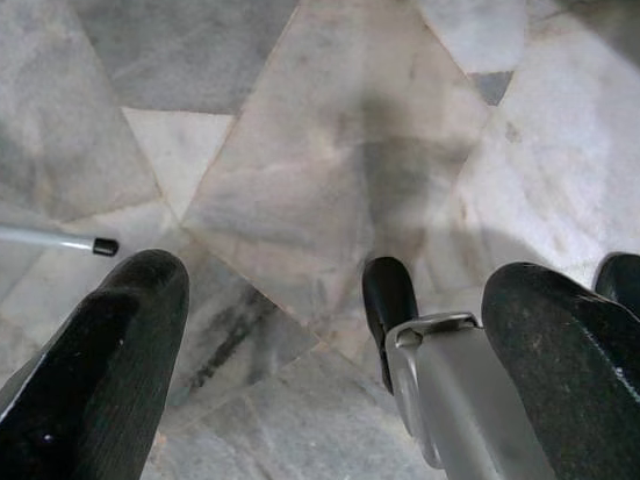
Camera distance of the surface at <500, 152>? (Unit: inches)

25.7

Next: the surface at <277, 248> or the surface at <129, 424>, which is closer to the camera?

surface at <129, 424>

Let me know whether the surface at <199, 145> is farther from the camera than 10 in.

Yes.

